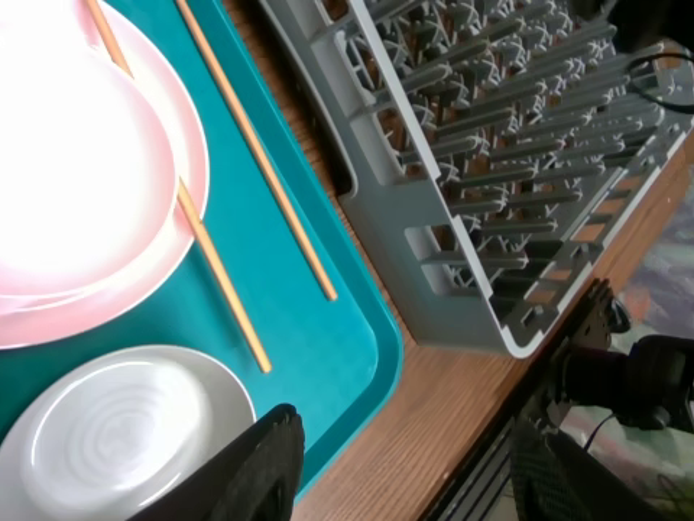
1. Quick one: is the pink bowl near (62, 171) leftward of the tool tip? Write 1 for yes and 0 for no.
1
2. How much space is there between your fingertips and the teal tray near (331, 340), in mm?
275
3. How big a vertical shift, in the gripper frame, aims the gripper at the pink bowl near (62, 171), in mm?
up 7
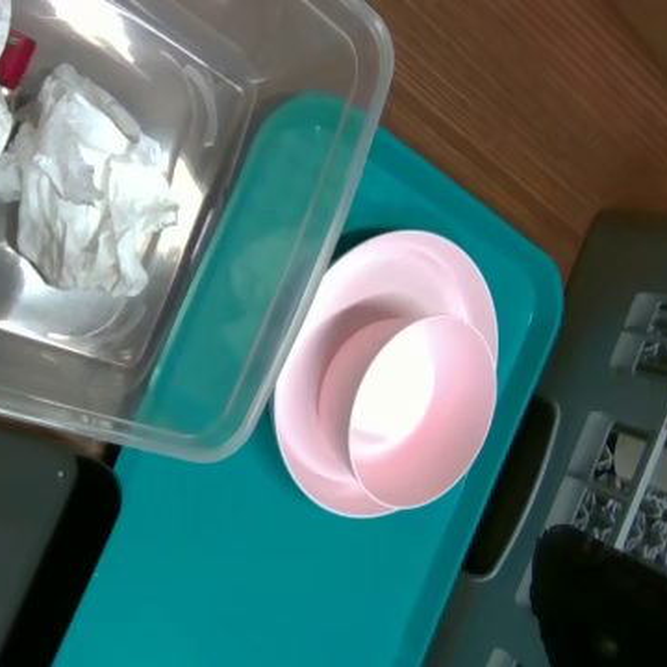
4. How much space is there between your fingertips and the teal tray near (243, 580), in mm?
306
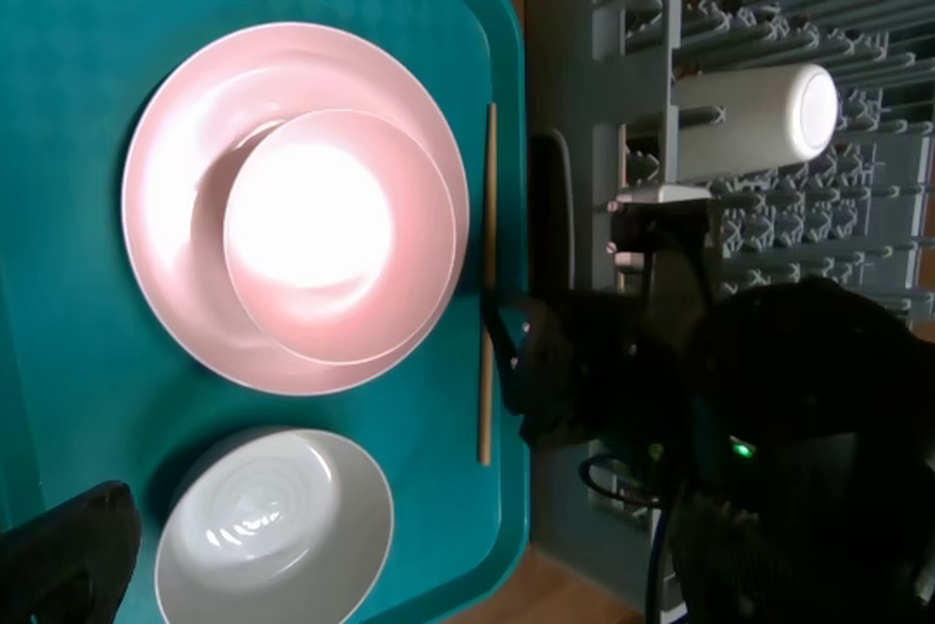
5. How much space is there between your fingertips and the teal tray near (38, 71), in mm?
252
